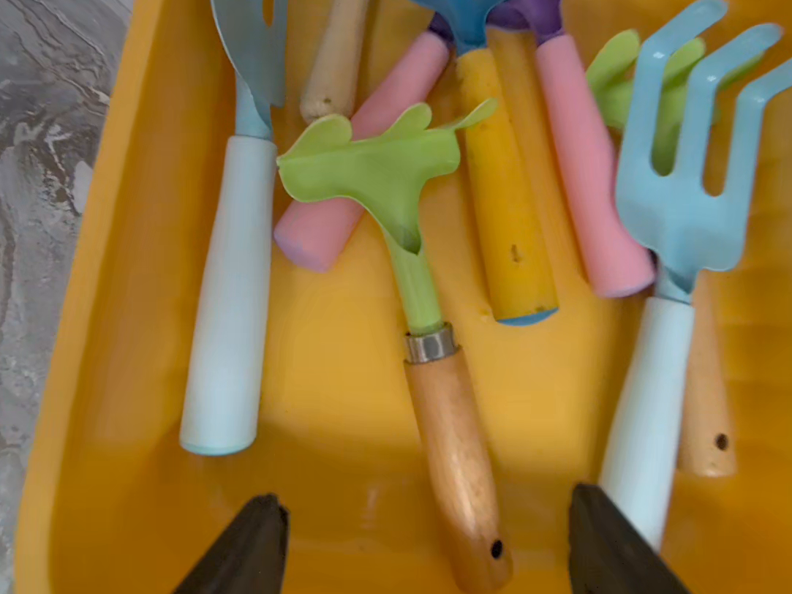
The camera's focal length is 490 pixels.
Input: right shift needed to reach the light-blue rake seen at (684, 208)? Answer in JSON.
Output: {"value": true}
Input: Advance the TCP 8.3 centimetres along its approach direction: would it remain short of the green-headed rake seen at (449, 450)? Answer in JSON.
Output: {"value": false}
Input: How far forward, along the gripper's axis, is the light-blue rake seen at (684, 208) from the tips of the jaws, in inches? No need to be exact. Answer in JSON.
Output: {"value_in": 5}
